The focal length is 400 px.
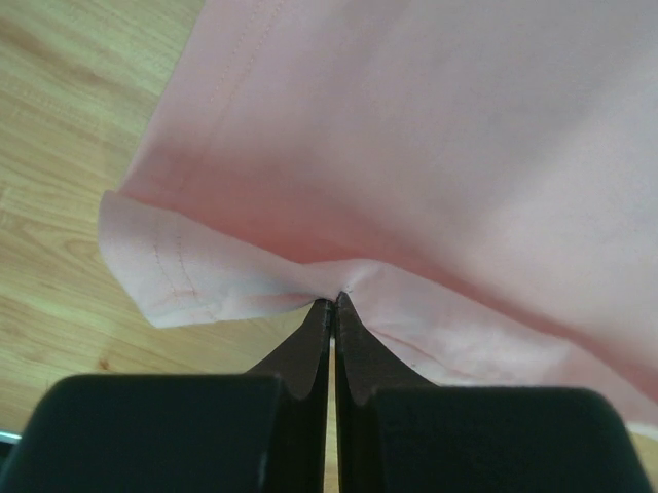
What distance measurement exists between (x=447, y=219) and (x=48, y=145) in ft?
0.614

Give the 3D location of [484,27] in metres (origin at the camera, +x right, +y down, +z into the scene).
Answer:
(0.060, -0.090, 0.161)

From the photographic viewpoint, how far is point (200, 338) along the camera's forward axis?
23.6 cm

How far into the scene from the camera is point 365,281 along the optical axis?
216 millimetres

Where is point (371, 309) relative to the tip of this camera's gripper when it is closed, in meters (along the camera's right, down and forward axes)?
(0.021, 0.013, 0.074)

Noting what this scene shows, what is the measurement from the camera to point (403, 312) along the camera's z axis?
0.228 metres

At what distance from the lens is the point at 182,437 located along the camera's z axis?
0.031m

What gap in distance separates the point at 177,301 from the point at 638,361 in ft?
1.021

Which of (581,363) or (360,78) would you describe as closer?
(360,78)

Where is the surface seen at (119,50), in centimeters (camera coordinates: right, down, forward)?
(-8.4, -7.7, 15.4)

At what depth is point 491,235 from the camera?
21.5 cm

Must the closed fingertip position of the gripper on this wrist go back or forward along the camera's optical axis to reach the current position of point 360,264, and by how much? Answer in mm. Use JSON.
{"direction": "forward", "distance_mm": 65}

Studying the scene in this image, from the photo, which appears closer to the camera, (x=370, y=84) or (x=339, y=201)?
(x=370, y=84)

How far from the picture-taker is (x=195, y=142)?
6.89 inches

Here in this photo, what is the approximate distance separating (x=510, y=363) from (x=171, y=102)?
0.250 metres

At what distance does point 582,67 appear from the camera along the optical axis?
172mm

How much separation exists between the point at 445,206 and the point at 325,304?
102 millimetres

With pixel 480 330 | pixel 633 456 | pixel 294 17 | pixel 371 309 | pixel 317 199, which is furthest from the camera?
pixel 480 330

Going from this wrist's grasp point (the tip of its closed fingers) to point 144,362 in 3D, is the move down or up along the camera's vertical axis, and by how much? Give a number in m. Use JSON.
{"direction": "down", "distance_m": 0.048}

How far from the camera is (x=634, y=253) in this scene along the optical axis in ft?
0.756

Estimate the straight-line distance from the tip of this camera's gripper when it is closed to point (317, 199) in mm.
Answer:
65

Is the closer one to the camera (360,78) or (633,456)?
(633,456)

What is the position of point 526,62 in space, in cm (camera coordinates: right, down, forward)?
(8.1, -8.0, 16.9)

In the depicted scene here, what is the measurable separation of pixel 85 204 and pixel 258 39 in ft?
0.362

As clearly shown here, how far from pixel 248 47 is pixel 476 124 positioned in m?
0.104

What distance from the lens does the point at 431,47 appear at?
0.536ft

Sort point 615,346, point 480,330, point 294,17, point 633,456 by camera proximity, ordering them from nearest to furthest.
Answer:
point 633,456 → point 294,17 → point 480,330 → point 615,346
